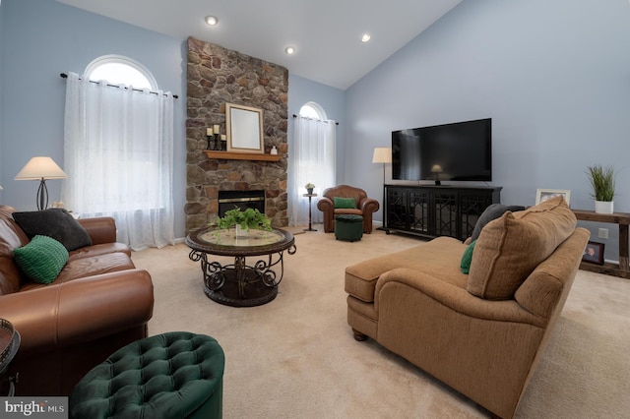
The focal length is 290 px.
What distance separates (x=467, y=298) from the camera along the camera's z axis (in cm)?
133

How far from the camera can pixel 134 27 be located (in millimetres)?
3979

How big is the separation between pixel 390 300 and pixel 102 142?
4.09 metres

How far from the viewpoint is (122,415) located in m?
0.80

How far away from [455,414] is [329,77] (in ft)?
19.6

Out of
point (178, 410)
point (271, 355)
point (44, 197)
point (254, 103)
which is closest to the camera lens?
point (178, 410)

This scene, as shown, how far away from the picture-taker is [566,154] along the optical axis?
147 inches

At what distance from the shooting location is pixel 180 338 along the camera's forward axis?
118cm

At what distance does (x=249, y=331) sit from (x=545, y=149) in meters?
4.35

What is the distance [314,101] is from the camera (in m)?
6.17

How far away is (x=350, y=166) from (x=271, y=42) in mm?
3036

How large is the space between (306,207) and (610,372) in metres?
5.01

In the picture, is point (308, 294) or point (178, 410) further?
point (308, 294)

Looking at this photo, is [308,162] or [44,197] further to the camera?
[308,162]

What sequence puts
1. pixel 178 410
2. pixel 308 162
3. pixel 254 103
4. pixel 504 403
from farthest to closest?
pixel 308 162
pixel 254 103
pixel 504 403
pixel 178 410

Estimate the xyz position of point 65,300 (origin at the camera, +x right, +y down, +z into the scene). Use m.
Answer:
(-0.93, 0.34, 1.08)

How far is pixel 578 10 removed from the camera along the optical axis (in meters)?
3.56

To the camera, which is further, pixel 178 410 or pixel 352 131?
pixel 352 131

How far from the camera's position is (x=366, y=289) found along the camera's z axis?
1.77 meters

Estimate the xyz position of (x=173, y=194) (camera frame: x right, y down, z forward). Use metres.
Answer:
(-2.17, -0.23, 4.45)

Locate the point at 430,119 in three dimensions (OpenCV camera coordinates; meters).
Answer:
(2.05, -1.60, 5.14)

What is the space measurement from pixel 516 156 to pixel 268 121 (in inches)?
159

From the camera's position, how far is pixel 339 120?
6.65 meters
